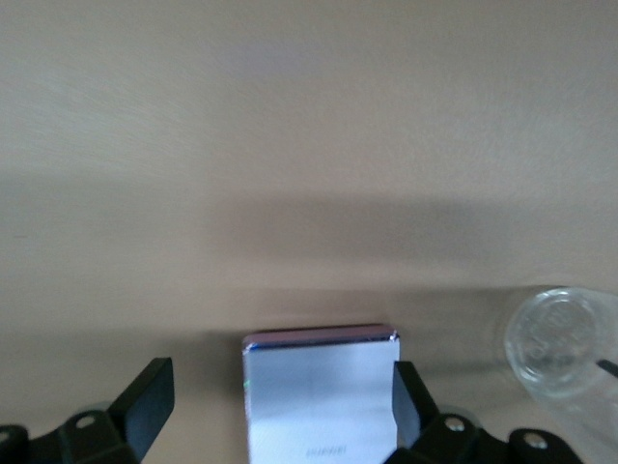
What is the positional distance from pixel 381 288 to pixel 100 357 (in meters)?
0.14

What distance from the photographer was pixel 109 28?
16.1 centimetres

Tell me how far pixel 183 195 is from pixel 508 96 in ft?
0.54

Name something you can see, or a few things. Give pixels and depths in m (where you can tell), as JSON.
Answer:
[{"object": "clear cup", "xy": [566, 353]}, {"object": "phone", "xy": [318, 395], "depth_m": 0.186}]

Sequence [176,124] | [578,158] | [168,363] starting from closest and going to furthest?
[168,363], [176,124], [578,158]

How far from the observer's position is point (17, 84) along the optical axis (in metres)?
0.16

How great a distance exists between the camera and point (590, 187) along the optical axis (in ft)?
0.64

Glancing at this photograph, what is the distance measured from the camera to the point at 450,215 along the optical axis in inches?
7.50

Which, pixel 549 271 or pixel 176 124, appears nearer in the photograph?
pixel 176 124

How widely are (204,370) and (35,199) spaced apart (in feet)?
0.37

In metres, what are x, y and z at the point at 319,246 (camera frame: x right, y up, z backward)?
(0.004, -0.007, -0.186)

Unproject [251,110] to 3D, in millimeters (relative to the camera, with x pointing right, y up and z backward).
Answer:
(-28, 57, -173)

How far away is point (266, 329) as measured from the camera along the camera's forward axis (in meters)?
0.19

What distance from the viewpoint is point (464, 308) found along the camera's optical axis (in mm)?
200

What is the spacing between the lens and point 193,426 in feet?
0.64

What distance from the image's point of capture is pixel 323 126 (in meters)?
0.18

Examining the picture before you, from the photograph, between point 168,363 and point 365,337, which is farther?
point 365,337

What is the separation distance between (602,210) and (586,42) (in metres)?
0.09
